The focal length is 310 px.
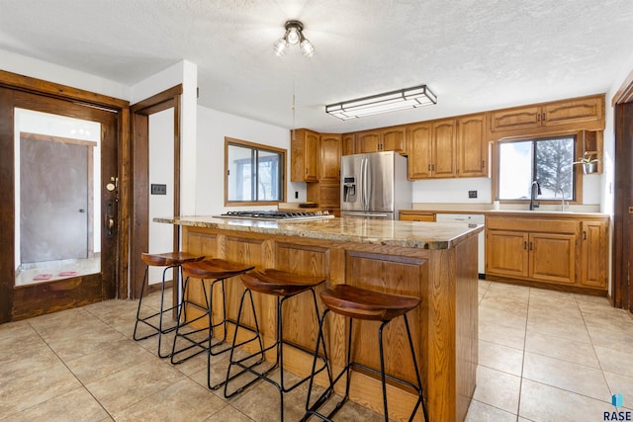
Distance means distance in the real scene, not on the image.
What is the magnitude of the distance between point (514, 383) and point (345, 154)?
13.8ft

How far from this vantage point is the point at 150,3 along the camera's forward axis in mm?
1925

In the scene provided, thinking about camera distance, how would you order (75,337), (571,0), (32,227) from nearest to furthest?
(571,0) → (75,337) → (32,227)

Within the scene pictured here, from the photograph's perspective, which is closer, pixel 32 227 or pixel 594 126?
pixel 32 227

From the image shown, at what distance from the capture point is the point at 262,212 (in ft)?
8.65

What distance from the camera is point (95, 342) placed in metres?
2.29

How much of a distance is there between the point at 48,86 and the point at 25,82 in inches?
6.2

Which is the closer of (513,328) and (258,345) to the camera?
(258,345)

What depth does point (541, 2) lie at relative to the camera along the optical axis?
188 cm

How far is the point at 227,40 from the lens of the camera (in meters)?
2.36

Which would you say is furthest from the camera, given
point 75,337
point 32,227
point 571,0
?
point 32,227

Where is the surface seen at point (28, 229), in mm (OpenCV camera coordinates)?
(-2606, 170, 2793)

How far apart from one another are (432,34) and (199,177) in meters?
2.99

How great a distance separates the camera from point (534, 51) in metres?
2.49

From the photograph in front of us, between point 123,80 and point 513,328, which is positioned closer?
point 513,328

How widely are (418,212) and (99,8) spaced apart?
4.01m

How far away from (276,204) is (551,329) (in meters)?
3.81

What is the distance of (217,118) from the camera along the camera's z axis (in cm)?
413

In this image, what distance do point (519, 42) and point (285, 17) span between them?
178 centimetres

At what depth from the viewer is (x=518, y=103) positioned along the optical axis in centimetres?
378

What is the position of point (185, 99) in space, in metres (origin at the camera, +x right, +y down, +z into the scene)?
(-1.15, -0.98, 2.71)

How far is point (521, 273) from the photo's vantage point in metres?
3.74

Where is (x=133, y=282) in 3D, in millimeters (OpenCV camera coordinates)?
(-1934, 751, 3258)
